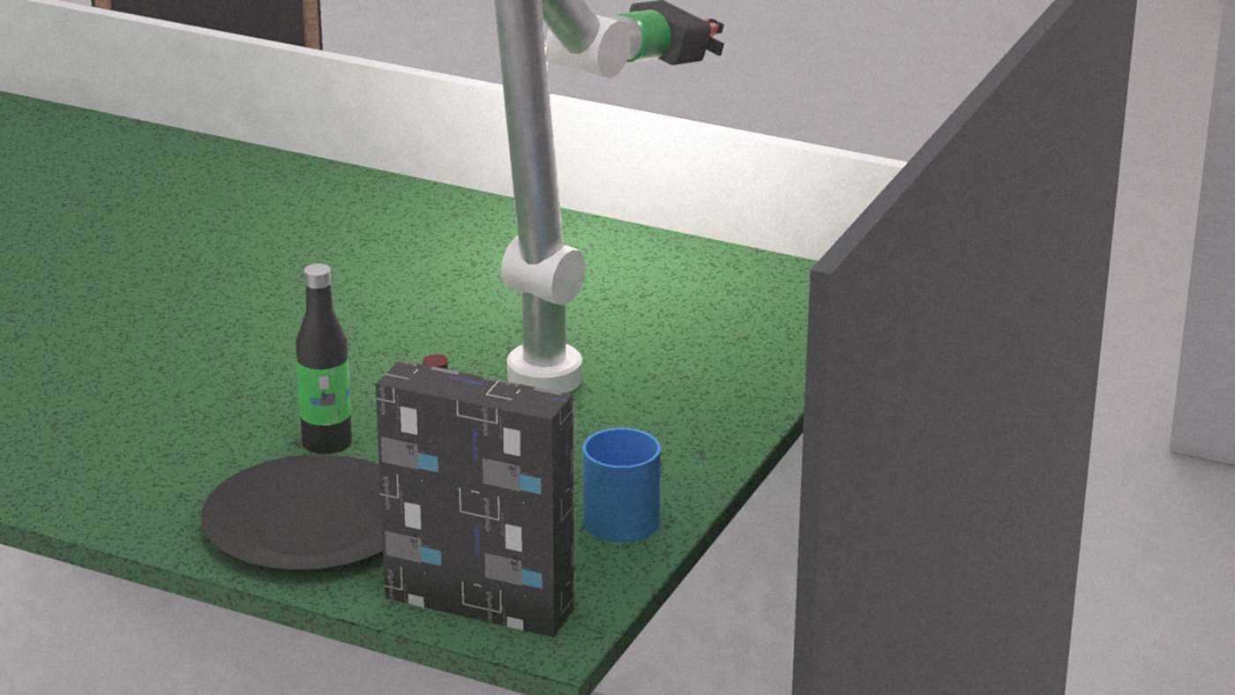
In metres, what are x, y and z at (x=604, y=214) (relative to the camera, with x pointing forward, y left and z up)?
(3.702, 0.018, 0.187)

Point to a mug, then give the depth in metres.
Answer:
(621, 485), 2.922 metres

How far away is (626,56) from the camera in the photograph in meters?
3.202

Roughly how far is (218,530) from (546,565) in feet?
1.382

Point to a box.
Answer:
(476, 496)

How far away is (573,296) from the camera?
3.211 m

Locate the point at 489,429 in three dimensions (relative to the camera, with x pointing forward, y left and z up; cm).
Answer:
(270.0, 13.2, -8.4)

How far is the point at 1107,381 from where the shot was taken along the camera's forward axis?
16.342 ft

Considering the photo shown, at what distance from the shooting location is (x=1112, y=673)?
163.39 inches

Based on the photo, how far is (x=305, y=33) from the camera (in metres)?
4.939

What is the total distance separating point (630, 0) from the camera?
673.0 centimetres

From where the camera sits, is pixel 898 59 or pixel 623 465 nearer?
pixel 623 465

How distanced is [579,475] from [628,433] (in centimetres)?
12.5

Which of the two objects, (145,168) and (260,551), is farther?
(145,168)

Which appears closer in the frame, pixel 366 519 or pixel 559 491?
pixel 559 491

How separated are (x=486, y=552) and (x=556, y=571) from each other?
0.078m

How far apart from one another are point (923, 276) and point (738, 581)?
1331mm

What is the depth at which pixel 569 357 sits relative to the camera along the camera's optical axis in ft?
10.713

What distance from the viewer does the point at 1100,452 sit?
4.751 meters
